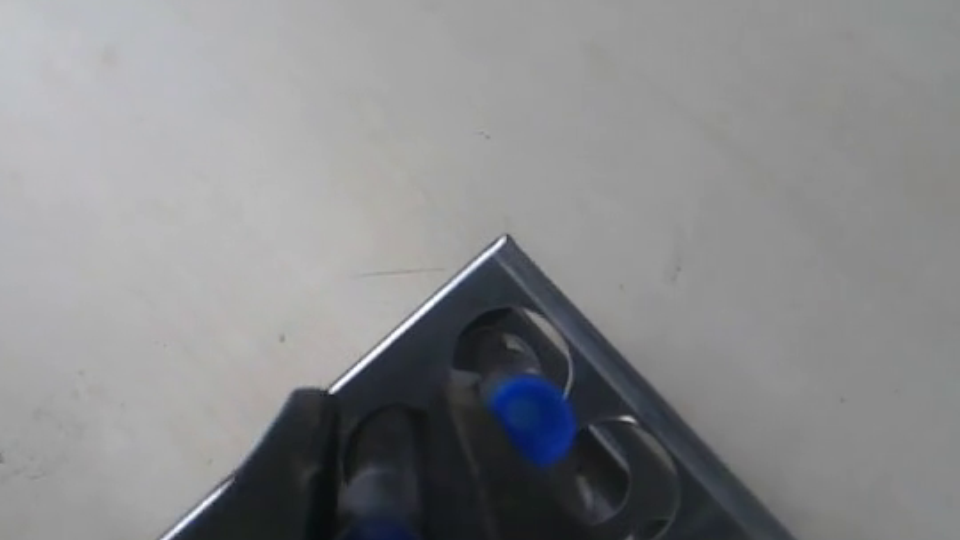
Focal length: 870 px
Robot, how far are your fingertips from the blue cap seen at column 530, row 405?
roughly 21 millimeters
